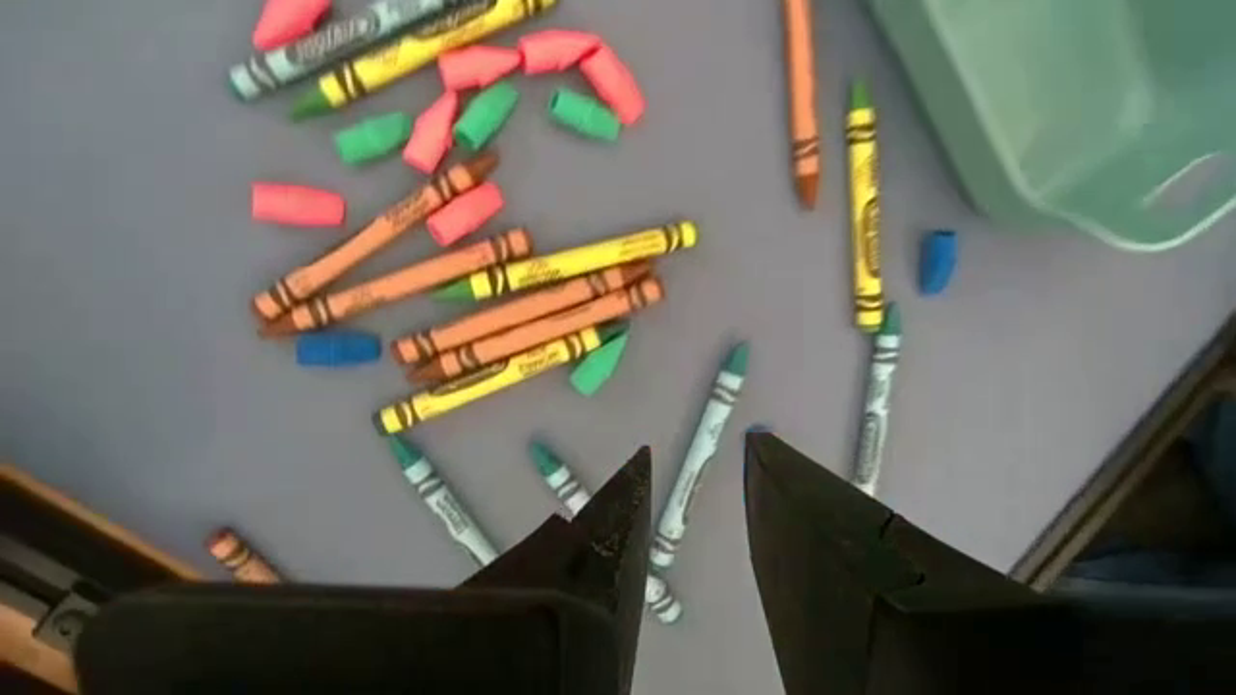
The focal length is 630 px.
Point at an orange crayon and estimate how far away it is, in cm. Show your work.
Position in the image: (466, 174)
Opposite edges: (256, 313), (493, 155)
Size in the image = √((493 - 256)² + (313 - 155)²) = 285 px
Real size ≈ 9.0 cm
Distance from the camera = focal length × real size / size in the image = 630 × 9.0 / 285 = 19.9 cm
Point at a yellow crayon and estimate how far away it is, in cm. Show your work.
Position in the image: (860, 118)
Opposite edges: (859, 81), (870, 330)
Size in the image = √((870 - 859)² + (330 - 81)²) = 249 px
Real size ≈ 8.9 cm
Distance from the camera = focal length × real size / size in the image = 630 × 8.9 / 249 = 22.5 cm
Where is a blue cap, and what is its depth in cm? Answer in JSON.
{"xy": [333, 348], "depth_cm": 19.8}
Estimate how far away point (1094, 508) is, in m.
0.281
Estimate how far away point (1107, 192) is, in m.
0.225
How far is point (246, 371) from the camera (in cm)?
20.5
